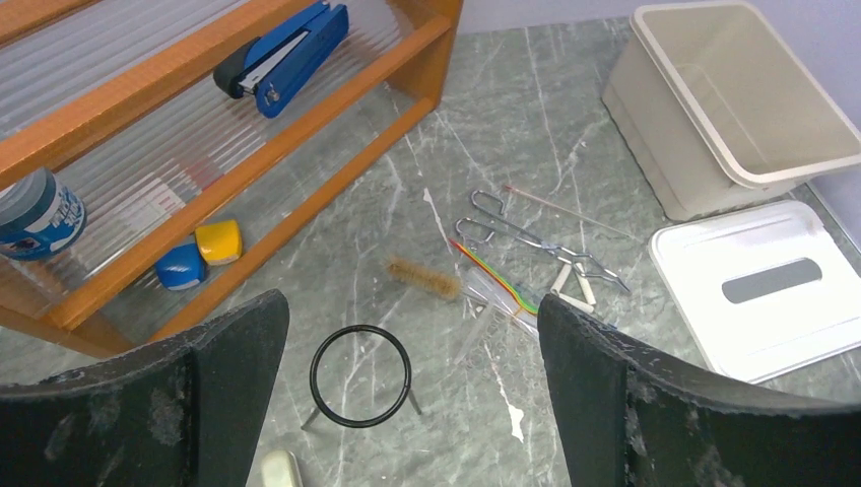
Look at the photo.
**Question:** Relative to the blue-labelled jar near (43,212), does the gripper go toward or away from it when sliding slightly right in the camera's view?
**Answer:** Away from

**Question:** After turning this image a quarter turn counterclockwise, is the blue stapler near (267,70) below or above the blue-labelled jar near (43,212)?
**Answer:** Above

